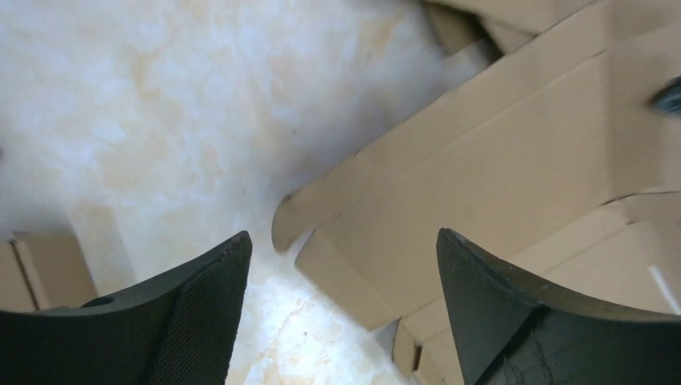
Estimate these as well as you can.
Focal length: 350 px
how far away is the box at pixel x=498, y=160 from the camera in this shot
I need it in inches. about 8.2 inches
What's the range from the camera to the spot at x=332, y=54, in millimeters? about 304 millimeters
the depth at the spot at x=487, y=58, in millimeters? about 348 millimeters
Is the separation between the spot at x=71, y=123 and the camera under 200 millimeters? no
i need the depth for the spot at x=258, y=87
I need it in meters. about 0.285 meters
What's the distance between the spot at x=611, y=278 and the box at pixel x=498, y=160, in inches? about 6.8 inches
